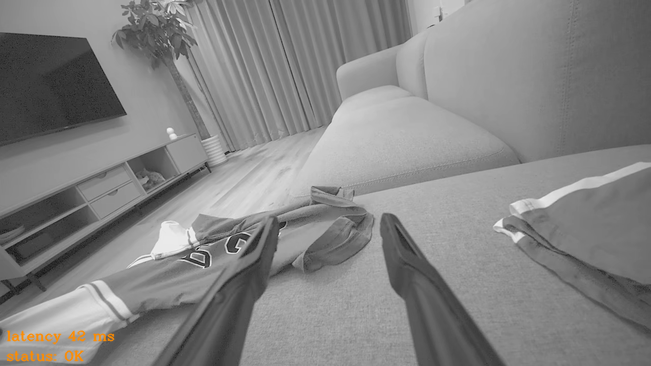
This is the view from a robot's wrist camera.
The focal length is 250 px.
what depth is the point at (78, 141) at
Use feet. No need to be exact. 7 feet.
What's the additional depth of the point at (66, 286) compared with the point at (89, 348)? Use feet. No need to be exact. 4 feet.
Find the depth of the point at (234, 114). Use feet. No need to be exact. 12 feet.
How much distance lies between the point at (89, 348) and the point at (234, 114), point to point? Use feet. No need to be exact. 13 feet.
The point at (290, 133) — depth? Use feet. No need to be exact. 12 feet.
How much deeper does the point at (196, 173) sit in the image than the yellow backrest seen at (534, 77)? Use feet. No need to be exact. 9 feet.
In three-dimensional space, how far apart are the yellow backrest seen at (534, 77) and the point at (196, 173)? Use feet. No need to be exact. 11 feet.
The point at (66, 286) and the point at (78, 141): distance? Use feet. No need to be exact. 4 feet.
